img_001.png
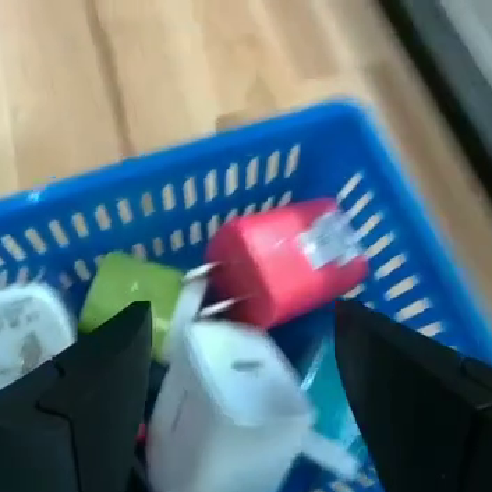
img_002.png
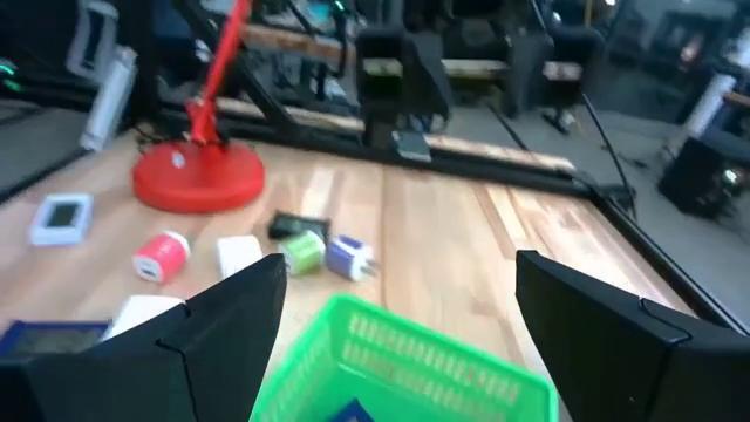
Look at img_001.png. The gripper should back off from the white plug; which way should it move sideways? right
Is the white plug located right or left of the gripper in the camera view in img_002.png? left
